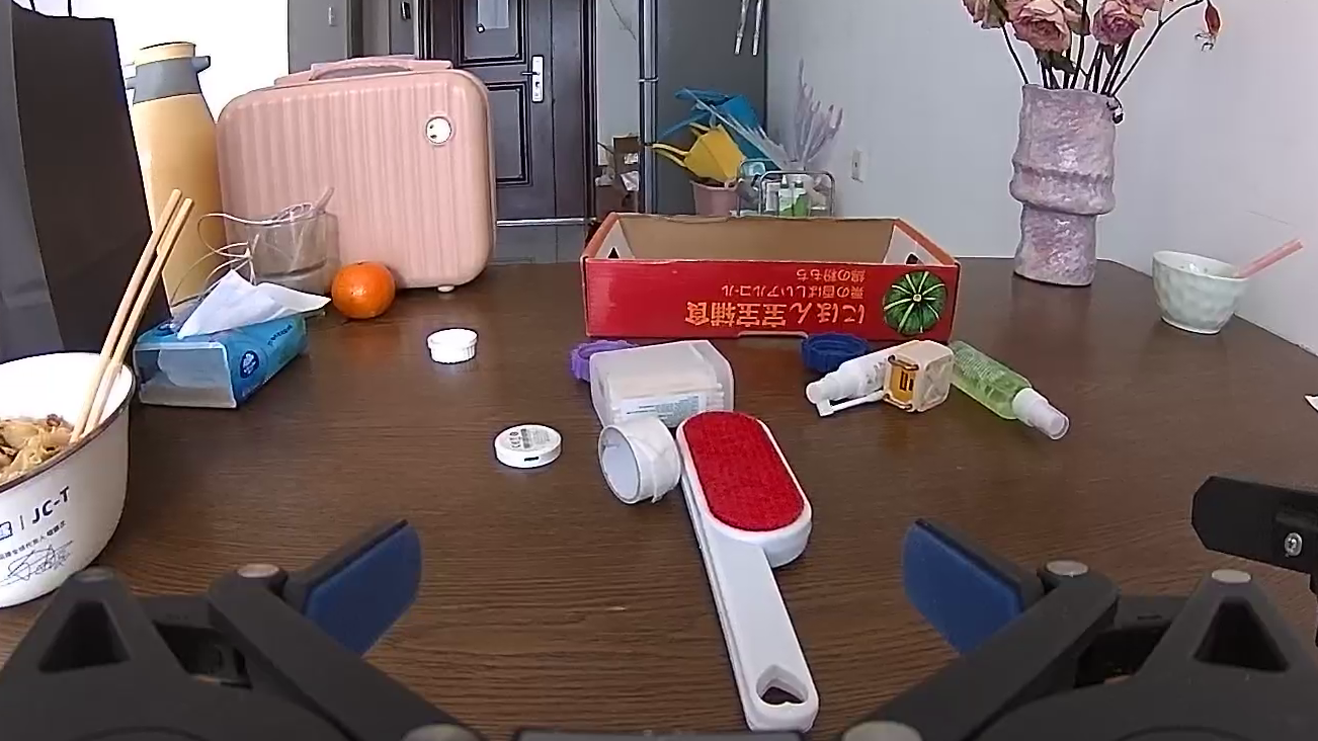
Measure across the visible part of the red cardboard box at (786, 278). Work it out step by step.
True span: about 32.3 cm
Opposite edges: (583, 275), (957, 282)
Span in pixels = sqrt((957 - 583)^2 + (282 - 275)^2) = 374 px
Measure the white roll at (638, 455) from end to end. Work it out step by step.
True span: about 4.4 cm
Opposite edges: (631, 417), (647, 499)
Span in pixels = sqrt((647 - 631)^2 + (499 - 417)^2) = 84 px
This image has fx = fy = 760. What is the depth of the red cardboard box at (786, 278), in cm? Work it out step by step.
Depth = focal length * true span / span in pixels = 760 * 32.3 / 374 = 65.6 cm
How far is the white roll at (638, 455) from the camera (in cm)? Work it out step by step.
Depth = focal length * true span / span in pixels = 760 * 4.4 / 84 = 39.8 cm
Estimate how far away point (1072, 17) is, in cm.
62.2
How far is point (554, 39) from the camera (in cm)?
469.5
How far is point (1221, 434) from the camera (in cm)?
45.0
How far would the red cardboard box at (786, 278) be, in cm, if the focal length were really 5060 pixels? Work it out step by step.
Depth = focal length * true span / span in pixels = 5060 * 32.3 / 374 = 437.0 cm
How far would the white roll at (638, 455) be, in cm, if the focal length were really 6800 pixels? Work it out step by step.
Depth = focal length * true span / span in pixels = 6800 * 4.4 / 84 = 356.2 cm
